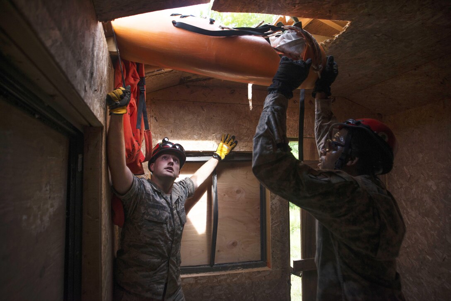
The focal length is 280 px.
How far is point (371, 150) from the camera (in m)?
1.395
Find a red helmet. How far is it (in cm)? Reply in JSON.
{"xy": [378, 137], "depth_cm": 136.4}
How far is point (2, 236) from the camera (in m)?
0.774
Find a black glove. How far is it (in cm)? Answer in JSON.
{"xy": [289, 76], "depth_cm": 136.1}
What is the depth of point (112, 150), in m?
1.384
